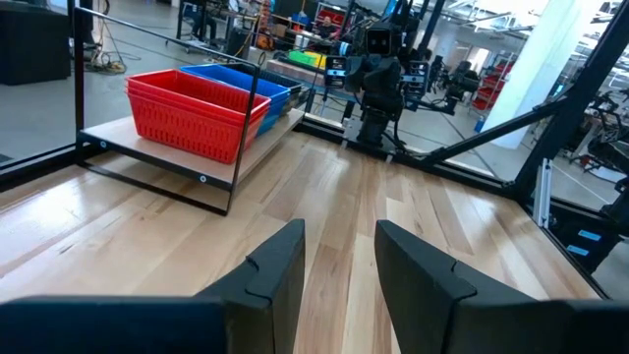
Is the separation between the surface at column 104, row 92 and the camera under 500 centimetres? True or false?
True
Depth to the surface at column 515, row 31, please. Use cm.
338.2 centimetres
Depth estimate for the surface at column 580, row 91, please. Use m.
0.633 metres
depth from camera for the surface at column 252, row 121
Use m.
0.398 metres
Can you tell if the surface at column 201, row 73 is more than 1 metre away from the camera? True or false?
False
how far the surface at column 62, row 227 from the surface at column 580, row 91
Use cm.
87.2 centimetres
